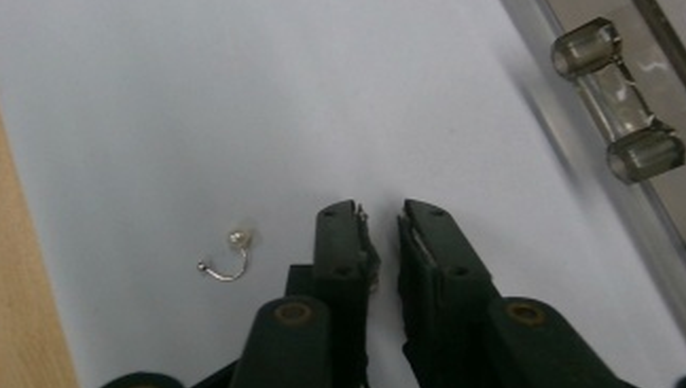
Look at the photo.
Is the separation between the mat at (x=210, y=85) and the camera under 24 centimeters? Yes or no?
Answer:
Yes.
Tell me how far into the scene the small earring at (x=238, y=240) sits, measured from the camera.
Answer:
About 11.6 centimeters from the camera.
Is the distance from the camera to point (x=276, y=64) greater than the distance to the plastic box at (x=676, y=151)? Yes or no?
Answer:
Yes.
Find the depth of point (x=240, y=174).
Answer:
11.9 centimeters.
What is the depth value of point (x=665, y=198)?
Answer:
Estimated at 10.6 centimeters.
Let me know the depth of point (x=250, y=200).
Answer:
11.8 centimeters or so.
